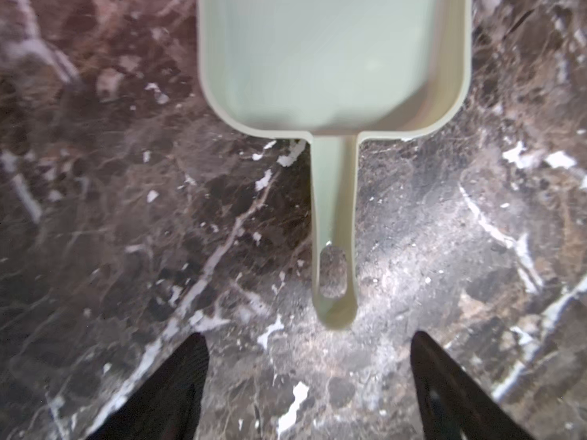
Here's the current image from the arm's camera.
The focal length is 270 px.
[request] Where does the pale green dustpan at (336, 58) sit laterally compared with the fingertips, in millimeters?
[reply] About 18 mm right, I think.
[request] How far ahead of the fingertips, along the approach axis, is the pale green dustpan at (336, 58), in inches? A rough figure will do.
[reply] Roughly 4 in ahead of the tips.
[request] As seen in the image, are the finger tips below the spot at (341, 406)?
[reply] No.
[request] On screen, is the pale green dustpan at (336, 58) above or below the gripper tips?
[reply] In the picture, the pale green dustpan at (336, 58) is above the gripper tips.
